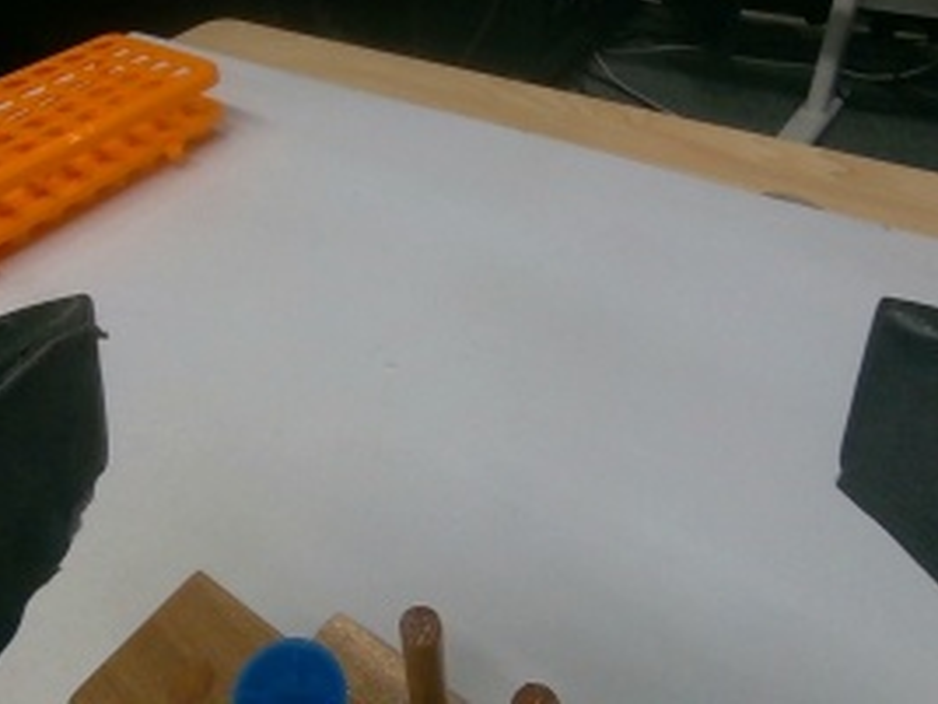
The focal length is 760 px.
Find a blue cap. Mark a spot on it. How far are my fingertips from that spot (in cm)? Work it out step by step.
Where the fingertips would meet: pixel (454, 327), depth ≈ 11.2 cm
Blue cap: pixel (288, 667), depth ≈ 11.0 cm
Forward = object depth - fingertip depth = 11.0 - 11.2 = -0.2 cm
Right of the fingertips ≈ -2.4 cm
Down from the fingertips ≈ 4.9 cm
Straight-line distance = √(forward² + right² + down²) = √((-0.2)² + (-2.4)² + 4.9²) = 5.5 cm
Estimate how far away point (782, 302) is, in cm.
33.4
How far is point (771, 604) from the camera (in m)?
0.233
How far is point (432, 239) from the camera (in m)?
0.396
